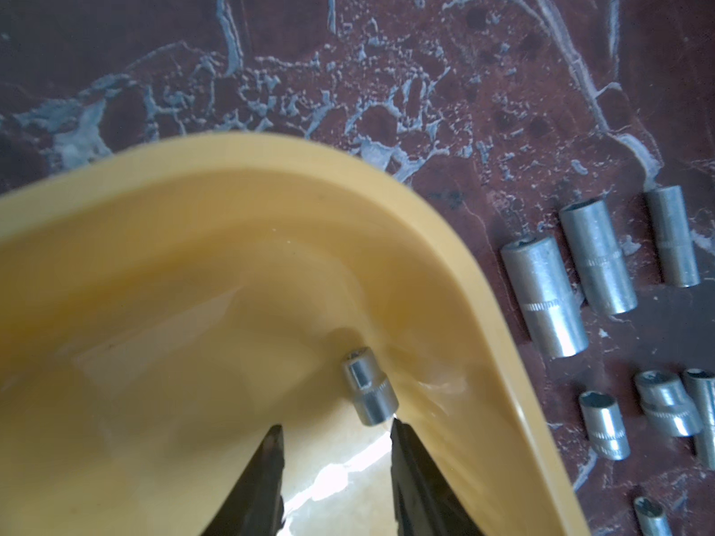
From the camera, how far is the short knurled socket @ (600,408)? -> About 133 millimetres.
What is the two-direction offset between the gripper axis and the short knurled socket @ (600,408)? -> 116 millimetres to the right; 25 millimetres down.
